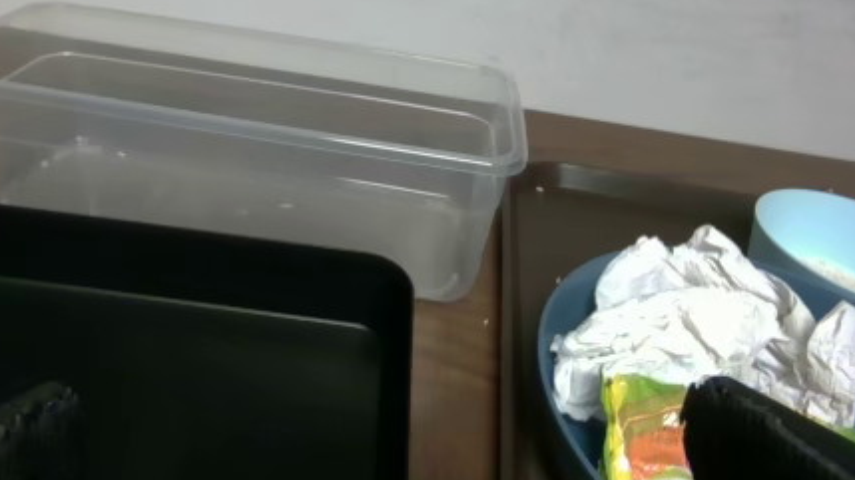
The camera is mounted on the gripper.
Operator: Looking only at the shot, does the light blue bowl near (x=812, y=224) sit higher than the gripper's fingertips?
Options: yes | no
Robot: yes
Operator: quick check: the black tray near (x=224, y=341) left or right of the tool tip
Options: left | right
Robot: left
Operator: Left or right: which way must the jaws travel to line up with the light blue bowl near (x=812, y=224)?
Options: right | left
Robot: right
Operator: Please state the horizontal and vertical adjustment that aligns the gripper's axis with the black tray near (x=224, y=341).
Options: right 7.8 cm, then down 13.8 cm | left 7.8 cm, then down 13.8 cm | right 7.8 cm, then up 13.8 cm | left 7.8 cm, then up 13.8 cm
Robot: left 7.8 cm, then down 13.8 cm
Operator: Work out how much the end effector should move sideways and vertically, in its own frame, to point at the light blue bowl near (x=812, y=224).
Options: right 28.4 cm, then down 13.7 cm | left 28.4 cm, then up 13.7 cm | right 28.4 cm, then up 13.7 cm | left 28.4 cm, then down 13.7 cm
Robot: right 28.4 cm, then down 13.7 cm
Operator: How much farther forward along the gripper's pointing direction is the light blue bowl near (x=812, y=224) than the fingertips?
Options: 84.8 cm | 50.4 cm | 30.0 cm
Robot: 30.0 cm
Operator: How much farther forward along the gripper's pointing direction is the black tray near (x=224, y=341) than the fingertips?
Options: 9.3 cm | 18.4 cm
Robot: 18.4 cm
